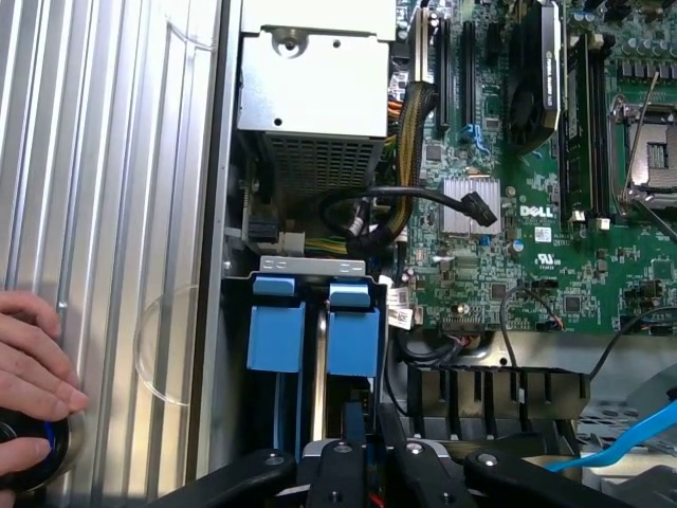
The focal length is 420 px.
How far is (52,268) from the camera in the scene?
1.073ft

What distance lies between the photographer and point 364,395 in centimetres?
17.5

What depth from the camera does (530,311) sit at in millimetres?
315

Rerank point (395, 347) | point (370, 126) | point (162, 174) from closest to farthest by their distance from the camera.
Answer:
point (370, 126) < point (395, 347) < point (162, 174)

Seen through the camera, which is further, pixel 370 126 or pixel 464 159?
pixel 464 159

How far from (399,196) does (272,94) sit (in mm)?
95

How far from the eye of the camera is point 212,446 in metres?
0.156

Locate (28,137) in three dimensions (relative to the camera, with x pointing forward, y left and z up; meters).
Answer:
(0.338, 0.254, 0.100)

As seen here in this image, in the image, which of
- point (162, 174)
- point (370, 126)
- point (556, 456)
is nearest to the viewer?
point (370, 126)

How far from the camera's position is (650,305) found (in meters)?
0.314

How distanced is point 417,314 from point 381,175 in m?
0.107

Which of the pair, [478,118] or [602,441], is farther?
[478,118]

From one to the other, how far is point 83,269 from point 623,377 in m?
0.438

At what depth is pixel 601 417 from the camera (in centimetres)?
31.2

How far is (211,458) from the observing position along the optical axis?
0.156 metres

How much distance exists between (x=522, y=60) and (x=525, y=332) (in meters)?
0.203

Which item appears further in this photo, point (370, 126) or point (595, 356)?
point (595, 356)

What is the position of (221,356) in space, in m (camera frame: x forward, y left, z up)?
(0.166, 0.046, -0.039)

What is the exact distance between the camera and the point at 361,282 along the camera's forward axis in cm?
17.6

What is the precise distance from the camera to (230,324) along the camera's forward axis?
0.572ft

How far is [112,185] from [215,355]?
0.808 feet

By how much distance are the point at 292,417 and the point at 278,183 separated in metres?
0.118

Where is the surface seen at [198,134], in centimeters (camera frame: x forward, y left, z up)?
(34.4, 11.6, 10.3)
